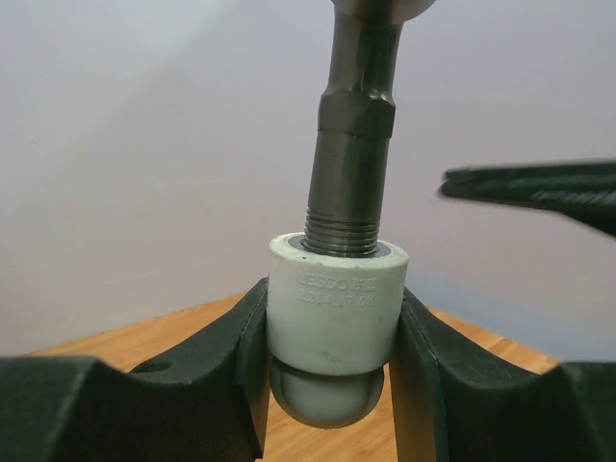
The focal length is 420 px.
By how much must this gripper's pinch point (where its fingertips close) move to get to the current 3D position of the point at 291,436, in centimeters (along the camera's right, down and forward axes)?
(-3.1, 22.3, 34.3)

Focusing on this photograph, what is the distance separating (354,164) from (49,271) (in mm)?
650

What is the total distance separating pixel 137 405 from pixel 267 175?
0.80 m

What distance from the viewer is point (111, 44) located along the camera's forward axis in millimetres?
600

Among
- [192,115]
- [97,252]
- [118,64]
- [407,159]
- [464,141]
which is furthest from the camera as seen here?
[407,159]

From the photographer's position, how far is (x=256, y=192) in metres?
0.83

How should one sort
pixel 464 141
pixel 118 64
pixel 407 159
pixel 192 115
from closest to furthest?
1. pixel 118 64
2. pixel 192 115
3. pixel 464 141
4. pixel 407 159

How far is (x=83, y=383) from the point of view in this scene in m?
0.04

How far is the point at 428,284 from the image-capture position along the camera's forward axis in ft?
3.08

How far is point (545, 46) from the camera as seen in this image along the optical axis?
2.283ft

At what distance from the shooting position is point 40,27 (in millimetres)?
545

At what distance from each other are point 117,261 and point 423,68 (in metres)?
0.70

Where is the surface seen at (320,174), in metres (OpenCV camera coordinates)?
(0.003, -0.014, 0.102)

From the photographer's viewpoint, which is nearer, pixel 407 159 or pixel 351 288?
pixel 351 288

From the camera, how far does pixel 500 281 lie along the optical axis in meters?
0.81

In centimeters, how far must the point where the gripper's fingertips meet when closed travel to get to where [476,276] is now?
78.1

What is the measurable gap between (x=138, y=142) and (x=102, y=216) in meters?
0.12

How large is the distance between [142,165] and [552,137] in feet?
2.29

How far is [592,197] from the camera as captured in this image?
0.06 meters

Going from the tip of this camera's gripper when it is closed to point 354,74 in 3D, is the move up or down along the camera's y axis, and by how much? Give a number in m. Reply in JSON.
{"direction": "up", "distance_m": 0.056}

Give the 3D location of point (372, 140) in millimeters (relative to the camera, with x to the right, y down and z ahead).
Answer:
(16, -22, 98)

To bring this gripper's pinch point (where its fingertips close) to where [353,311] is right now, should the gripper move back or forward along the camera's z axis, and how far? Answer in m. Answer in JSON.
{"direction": "back", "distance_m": 0.051}

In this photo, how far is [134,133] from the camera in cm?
65.0

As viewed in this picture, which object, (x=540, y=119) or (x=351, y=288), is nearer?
(x=351, y=288)

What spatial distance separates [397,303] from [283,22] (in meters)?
0.78

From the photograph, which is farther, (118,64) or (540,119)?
(540,119)

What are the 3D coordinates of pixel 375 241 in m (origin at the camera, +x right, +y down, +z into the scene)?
(0.018, 0.003, 0.107)
